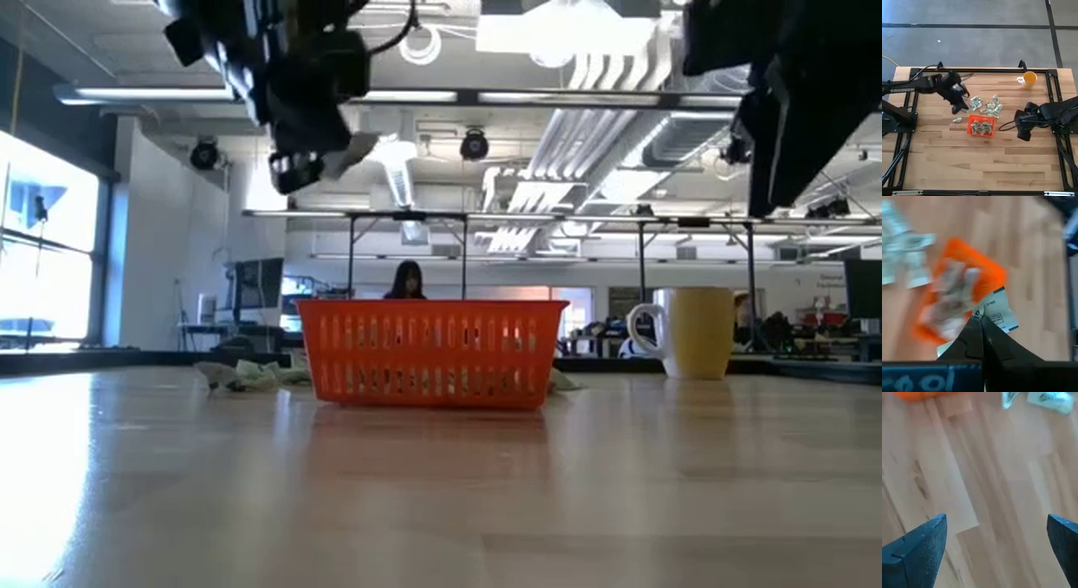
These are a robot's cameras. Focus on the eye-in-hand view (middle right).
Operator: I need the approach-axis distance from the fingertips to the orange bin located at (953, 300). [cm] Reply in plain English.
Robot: Something like 16.5 centimetres.
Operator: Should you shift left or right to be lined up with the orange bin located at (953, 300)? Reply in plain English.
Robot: The answer is left.
